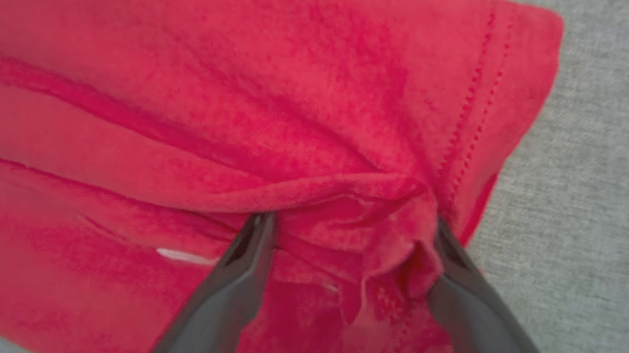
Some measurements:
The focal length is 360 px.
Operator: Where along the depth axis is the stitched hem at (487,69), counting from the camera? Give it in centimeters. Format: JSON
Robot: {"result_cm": 8.8}
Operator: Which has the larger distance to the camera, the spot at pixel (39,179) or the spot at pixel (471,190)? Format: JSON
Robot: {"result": "spot at pixel (39,179)"}
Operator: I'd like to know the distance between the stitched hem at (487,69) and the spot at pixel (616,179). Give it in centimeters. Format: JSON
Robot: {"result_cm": 4.7}
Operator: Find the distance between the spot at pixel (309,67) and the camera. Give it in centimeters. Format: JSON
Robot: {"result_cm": 10.0}
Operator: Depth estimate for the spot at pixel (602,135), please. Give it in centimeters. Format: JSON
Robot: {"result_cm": 9.3}
